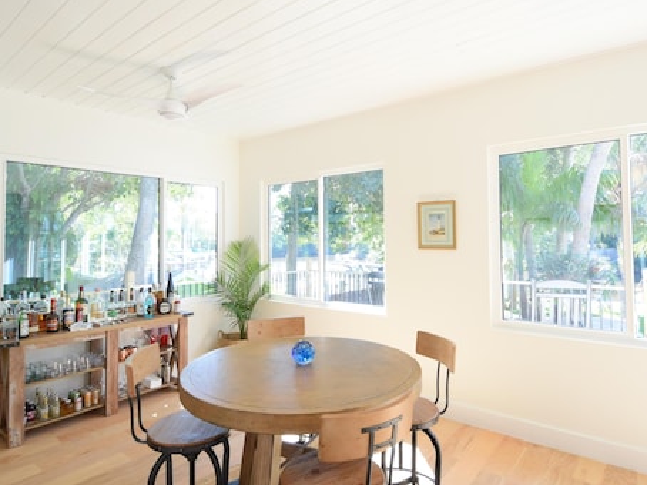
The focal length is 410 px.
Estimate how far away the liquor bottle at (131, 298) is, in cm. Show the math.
Opposite edges: (131, 286), (131, 315)
Physical size ≈ 27.4 cm
Apparent size = 315 - 286 = 29 px
Distance = focal length * physical size / apparent size = 410 * 27.4 / 29 = 387.4 cm
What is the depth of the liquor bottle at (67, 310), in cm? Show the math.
Opposite edges: (66, 291), (65, 330)
Physical size ≈ 31.4 cm
Apparent size = sqrt((66 - 65)^2 + (330 - 291)^2) = 39 px
Distance = focal length * physical size / apparent size = 410 * 31.4 / 39 = 330.1 cm
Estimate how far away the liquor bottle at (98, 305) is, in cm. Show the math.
Opposite edges: (97, 287), (97, 321)
Physical size ≈ 30.5 cm
Apparent size = 321 - 287 = 34 px
Distance = focal length * physical size / apparent size = 410 * 30.5 / 34 = 367.8 cm
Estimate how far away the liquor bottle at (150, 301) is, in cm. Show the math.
Opposite edges: (149, 286), (149, 317)
Physical size ≈ 29.6 cm
Apparent size = 317 - 286 = 31 px
Distance = focal length * physical size / apparent size = 410 * 29.6 / 31 = 391.5 cm
